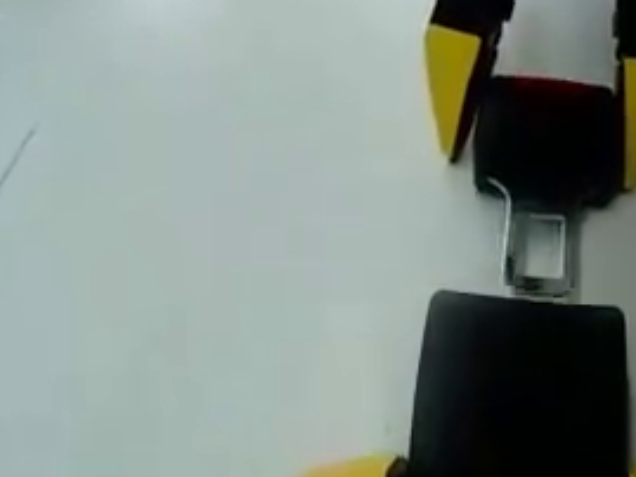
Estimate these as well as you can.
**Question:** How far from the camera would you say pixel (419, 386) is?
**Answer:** approx. 111 mm

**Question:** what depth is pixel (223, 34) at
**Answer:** approx. 297 mm

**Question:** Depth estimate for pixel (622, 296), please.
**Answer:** approx. 135 mm

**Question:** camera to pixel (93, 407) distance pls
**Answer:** approx. 170 mm

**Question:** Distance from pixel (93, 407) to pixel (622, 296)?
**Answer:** approx. 192 mm

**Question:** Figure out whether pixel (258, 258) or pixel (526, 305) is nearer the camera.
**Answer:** pixel (526, 305)

